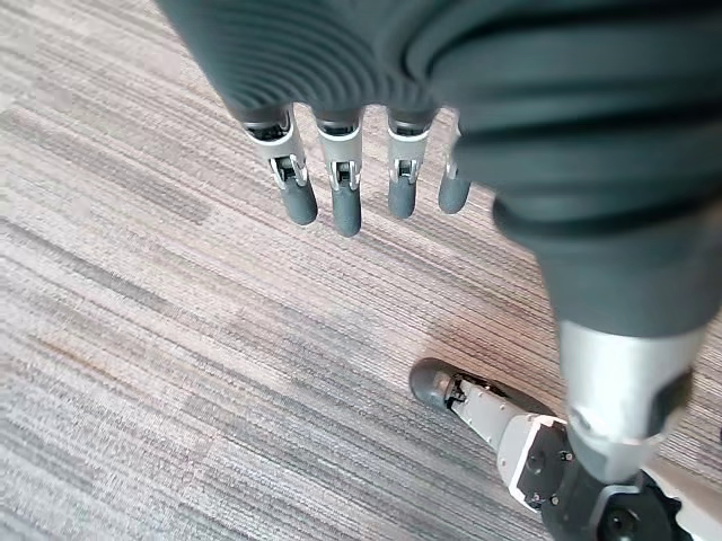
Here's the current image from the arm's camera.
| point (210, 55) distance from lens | 63 millimeters. |
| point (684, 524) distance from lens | 137 millimeters. |
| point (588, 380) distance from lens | 62 millimeters. |
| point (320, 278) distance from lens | 494 millimeters. |
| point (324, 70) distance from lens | 64 millimeters. |
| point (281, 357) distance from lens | 471 millimeters. |
